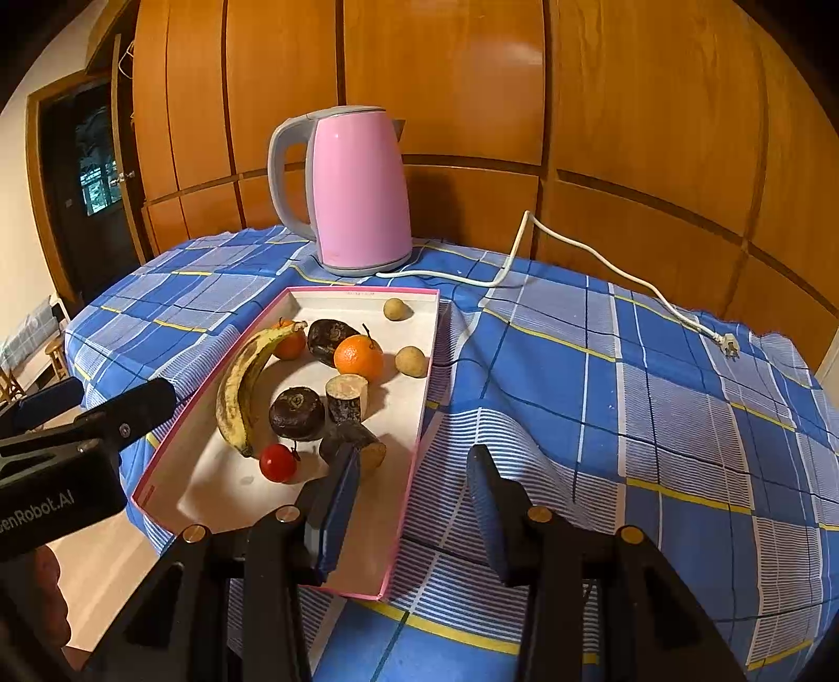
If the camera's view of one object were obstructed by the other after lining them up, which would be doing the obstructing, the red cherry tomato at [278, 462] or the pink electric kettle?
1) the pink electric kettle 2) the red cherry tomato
2

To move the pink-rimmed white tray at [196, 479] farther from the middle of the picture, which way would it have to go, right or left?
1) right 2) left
2

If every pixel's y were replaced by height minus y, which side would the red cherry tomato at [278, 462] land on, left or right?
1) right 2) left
2

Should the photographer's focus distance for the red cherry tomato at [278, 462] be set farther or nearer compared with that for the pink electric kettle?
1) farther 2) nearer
2

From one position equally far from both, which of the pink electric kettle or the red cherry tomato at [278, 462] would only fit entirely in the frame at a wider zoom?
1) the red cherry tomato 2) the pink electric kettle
2

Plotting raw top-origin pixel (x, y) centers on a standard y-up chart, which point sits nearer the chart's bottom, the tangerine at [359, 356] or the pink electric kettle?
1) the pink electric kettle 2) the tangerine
1

